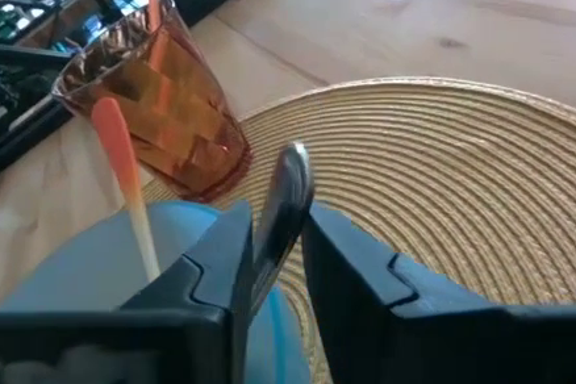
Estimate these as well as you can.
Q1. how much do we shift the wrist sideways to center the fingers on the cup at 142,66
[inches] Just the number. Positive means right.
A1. -2.4

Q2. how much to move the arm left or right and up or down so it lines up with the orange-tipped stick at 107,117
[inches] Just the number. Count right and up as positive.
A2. -2.8, 0.1

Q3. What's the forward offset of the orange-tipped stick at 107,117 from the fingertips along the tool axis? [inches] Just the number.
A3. 3.5

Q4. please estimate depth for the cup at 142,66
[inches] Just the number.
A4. 8.8

